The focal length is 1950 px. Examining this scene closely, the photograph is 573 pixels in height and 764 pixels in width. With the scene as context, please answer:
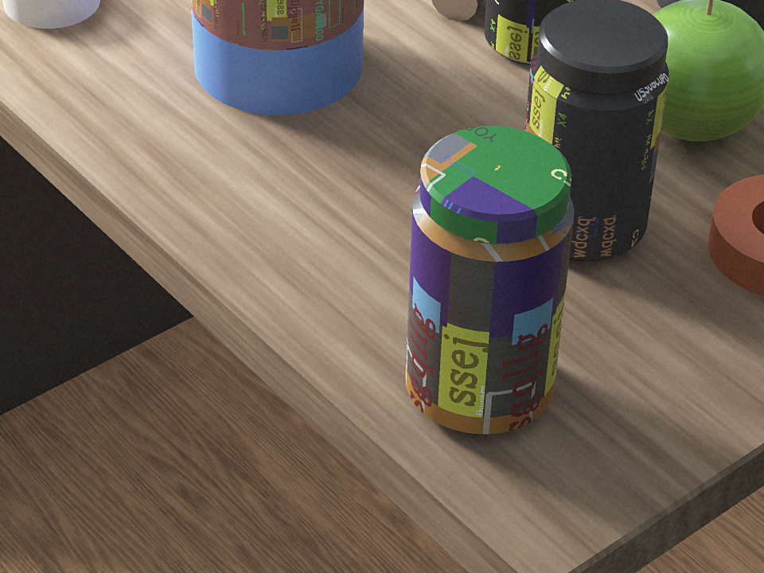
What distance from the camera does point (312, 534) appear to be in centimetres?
193.2

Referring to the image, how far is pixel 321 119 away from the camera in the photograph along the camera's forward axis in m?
0.985

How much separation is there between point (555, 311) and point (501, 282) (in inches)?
1.59

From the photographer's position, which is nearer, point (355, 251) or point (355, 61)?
point (355, 251)

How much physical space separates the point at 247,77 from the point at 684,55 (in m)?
0.216

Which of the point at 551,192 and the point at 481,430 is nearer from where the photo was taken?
the point at 551,192

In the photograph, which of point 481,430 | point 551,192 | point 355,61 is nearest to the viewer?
point 551,192

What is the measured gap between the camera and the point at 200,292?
0.900 m

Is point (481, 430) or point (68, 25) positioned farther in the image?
point (68, 25)

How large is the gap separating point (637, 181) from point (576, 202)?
2.9 centimetres

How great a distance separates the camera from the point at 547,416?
835 millimetres

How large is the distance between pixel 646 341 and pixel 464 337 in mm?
122

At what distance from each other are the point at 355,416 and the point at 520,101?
0.240 metres

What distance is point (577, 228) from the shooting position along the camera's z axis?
34.99 inches

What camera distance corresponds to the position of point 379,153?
966 millimetres

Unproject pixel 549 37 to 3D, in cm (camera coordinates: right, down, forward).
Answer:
(7.3, -10.8, 84.8)

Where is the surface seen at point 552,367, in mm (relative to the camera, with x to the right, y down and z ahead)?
(71, 34, 816)

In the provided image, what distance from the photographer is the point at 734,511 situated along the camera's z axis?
196.6 centimetres

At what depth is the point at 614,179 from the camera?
87.0 centimetres

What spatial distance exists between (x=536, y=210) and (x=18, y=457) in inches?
52.83

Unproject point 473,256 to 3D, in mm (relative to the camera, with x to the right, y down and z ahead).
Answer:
(35, -12, 754)

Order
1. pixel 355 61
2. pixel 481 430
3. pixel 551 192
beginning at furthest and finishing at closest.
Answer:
1. pixel 355 61
2. pixel 481 430
3. pixel 551 192

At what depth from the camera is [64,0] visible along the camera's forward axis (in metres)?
1.030
